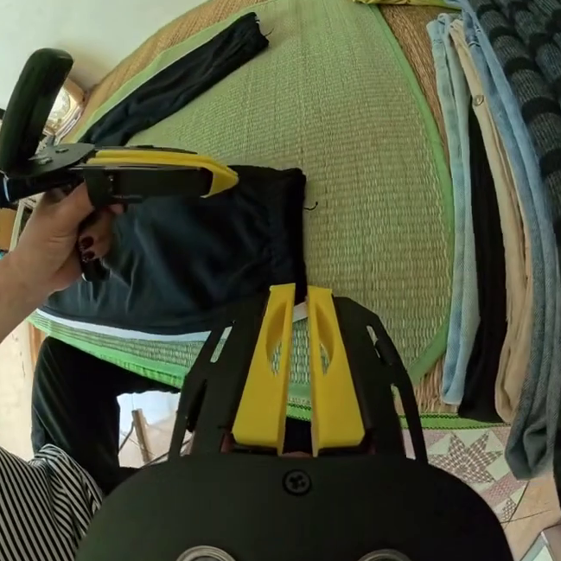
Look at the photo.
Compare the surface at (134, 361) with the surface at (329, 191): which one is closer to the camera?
The surface at (329, 191).

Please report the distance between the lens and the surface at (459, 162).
About 6.0 inches.

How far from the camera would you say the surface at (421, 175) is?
About 6.7 inches.

